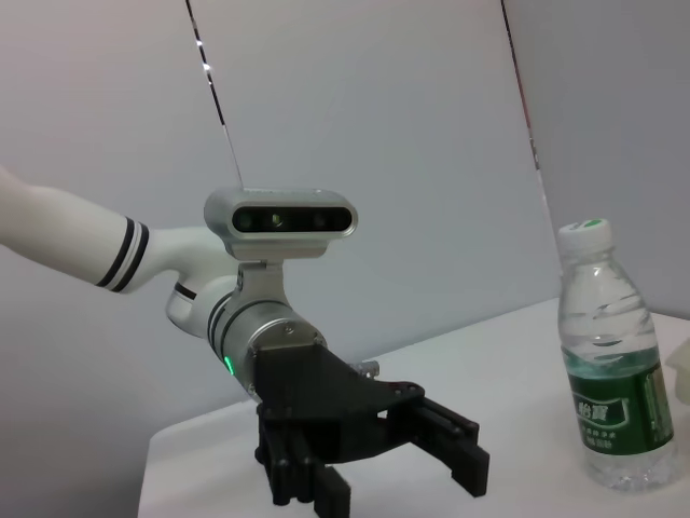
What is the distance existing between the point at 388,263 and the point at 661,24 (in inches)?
16.40

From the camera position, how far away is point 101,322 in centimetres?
79.7

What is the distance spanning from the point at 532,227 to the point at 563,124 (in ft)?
0.493

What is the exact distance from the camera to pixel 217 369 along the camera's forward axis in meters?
0.839

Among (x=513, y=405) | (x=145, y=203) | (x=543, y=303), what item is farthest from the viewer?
(x=543, y=303)

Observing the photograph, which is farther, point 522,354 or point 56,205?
point 522,354

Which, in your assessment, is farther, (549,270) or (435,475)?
(549,270)

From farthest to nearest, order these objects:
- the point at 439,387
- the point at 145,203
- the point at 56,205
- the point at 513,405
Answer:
the point at 145,203, the point at 439,387, the point at 513,405, the point at 56,205

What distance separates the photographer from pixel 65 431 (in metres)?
0.798

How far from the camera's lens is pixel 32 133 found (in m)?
0.758

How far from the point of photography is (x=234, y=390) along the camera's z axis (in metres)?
0.847

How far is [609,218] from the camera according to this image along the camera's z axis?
79.9cm

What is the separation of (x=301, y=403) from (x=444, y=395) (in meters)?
0.370

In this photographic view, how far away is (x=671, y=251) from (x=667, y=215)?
42 millimetres

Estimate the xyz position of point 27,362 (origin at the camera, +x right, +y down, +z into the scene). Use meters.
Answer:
(-0.384, 0.120, 0.781)

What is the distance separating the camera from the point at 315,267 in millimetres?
859

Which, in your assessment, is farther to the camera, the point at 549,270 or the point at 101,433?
the point at 549,270

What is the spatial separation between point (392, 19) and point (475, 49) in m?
0.118

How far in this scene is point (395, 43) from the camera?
84.1 cm

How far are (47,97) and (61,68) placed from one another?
0.037 meters

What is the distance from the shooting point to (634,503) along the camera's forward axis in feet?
1.377

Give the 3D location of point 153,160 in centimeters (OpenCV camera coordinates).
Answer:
(-24.0, -12.2, 79.4)

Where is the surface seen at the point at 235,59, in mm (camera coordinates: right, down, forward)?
(-142, -245, 801)
